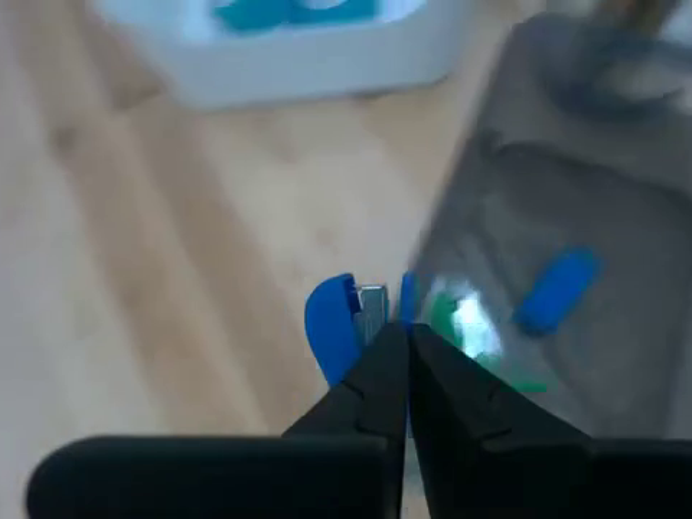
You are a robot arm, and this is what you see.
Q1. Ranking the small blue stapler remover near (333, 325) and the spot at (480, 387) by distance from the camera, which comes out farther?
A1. the small blue stapler remover near (333, 325)

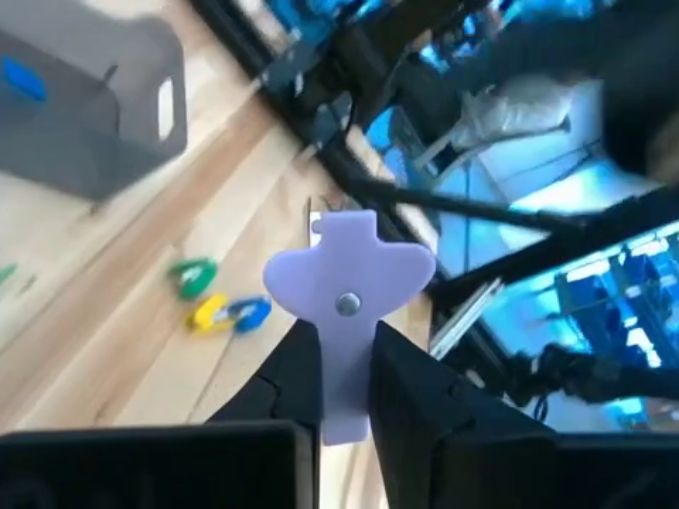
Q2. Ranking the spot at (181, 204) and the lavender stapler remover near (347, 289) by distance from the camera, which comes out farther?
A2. the spot at (181, 204)

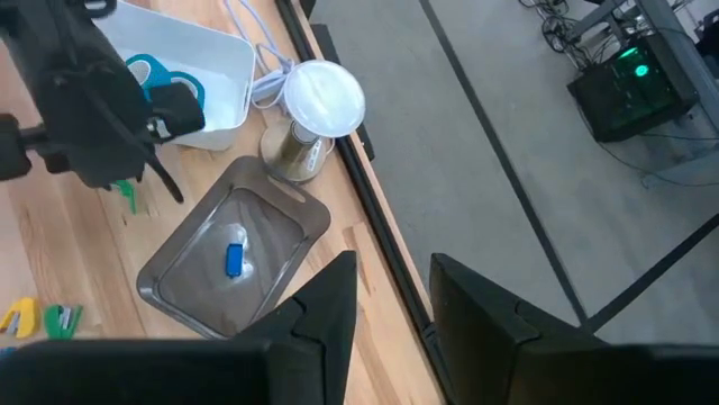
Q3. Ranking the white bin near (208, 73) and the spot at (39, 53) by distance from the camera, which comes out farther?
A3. the white bin near (208, 73)

